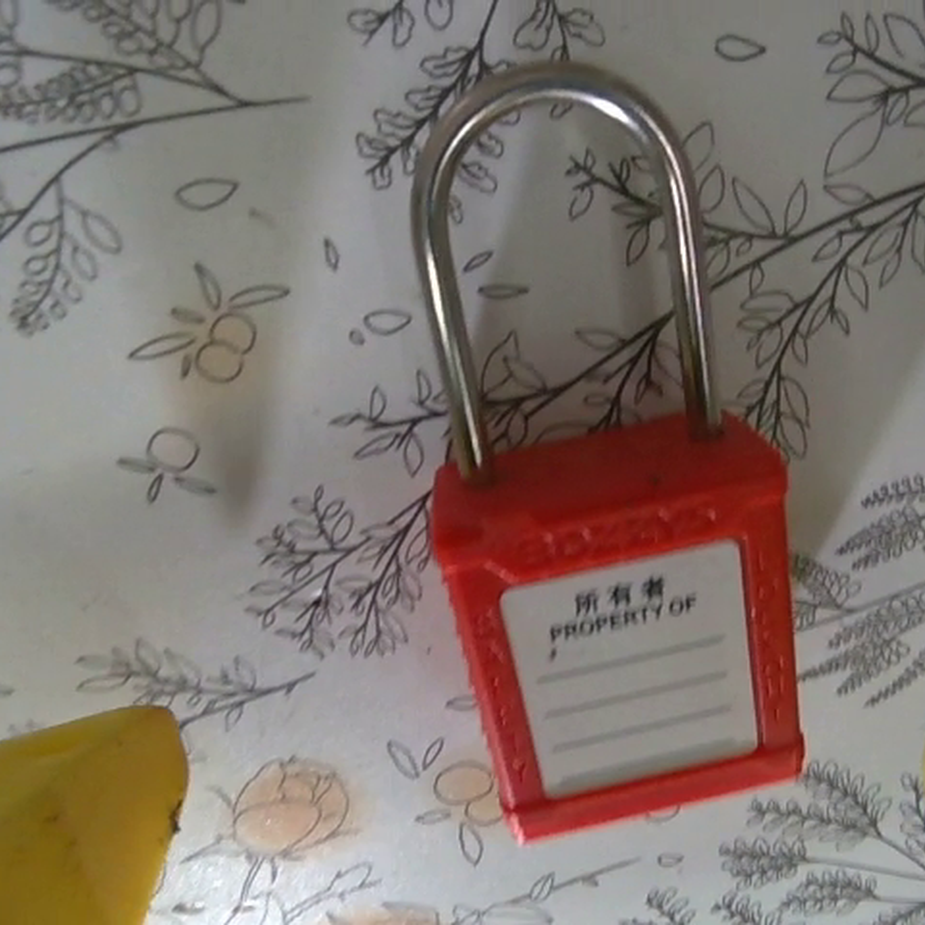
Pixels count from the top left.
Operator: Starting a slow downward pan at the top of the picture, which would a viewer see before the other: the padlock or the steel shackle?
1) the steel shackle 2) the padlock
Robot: 1
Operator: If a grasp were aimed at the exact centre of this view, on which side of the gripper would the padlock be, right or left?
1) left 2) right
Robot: 2
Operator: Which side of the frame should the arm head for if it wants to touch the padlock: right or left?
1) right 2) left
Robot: 1
